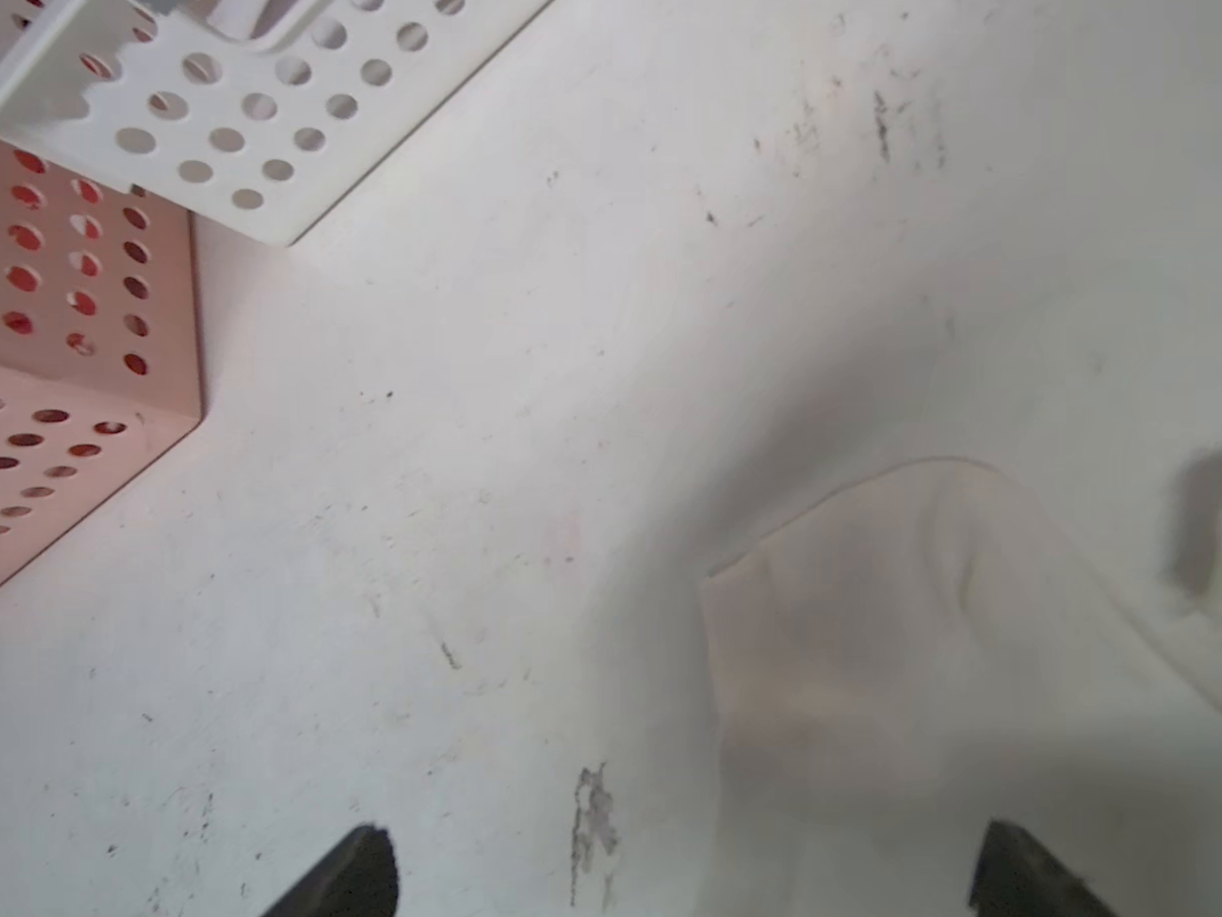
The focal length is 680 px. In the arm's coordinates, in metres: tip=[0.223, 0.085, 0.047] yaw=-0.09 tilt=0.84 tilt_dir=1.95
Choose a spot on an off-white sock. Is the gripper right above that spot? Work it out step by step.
Off-white sock: at (918, 673)
Going straight down, the gripper lands at: (778, 810)
Gap right in the image ≈ 0.027 m
Gap up in the image ≈ 0.024 m
Image right, in the arm's axes = (cos(yaw), sin(yaw)) = (cos(-0.09), sin(-0.09)) = (0.996, -0.090)
Image up, in the arm's axes = (-sin(yaw), cos(yaw)) = (0.090, 0.996)
Move = gap right * image right + gap up * image up = 0.027 * (0.996, -0.090) + 0.024 * (0.090, 0.996) = (0.029, 0.021) m
Target = tip + move = (0.223, 0.085) + (0.029, 0.021) = (0.252, 0.106) m
Distance to move = sqrt(0.029^2 + 0.021^2) = 0.036 m
Lined up (within 0.02 m)? 0.036 >= 0.02, so no
